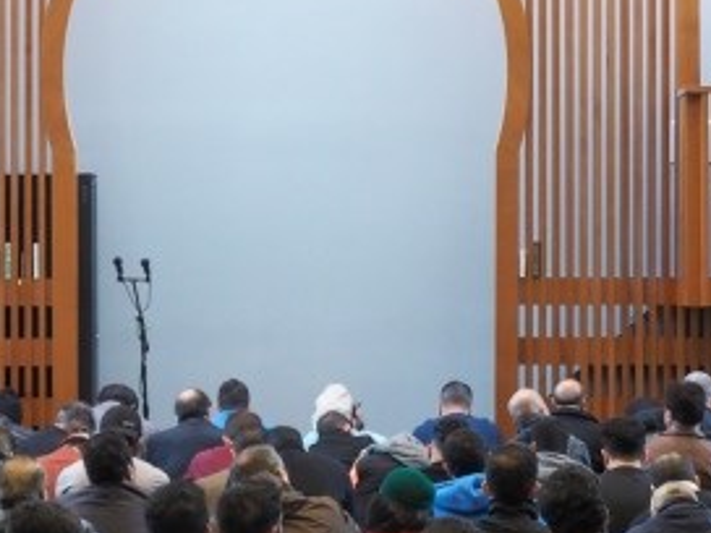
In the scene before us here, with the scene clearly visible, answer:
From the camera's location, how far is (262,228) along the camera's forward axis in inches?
569

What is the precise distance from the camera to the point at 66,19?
12.3 metres

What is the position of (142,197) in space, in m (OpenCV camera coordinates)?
(-1.34, -0.43, 14.38)

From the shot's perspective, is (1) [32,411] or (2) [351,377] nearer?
(1) [32,411]

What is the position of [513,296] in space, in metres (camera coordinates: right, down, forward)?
(0.84, 0.16, 12.29)

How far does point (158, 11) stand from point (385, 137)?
5.35 feet

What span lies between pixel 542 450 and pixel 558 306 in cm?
414

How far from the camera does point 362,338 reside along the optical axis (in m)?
14.4

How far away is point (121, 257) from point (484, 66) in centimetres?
259

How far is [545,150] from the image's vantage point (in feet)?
41.3

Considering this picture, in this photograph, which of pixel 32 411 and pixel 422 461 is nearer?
pixel 422 461

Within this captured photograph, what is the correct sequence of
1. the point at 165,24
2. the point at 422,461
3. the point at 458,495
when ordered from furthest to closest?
the point at 165,24, the point at 422,461, the point at 458,495

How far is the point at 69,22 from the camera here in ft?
43.8

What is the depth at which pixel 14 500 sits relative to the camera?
6.82m

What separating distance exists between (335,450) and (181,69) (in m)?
5.78

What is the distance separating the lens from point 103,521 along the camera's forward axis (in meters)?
6.76

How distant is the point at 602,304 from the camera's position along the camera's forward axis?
1242 cm

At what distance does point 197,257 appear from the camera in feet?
47.4

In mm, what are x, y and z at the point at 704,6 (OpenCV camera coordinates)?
(2127, -1587, 14056)

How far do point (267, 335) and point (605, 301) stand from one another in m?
2.78

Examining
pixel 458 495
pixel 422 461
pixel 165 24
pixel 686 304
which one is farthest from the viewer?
pixel 165 24

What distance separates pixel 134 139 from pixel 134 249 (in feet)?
2.28

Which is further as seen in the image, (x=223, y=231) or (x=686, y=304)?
(x=223, y=231)
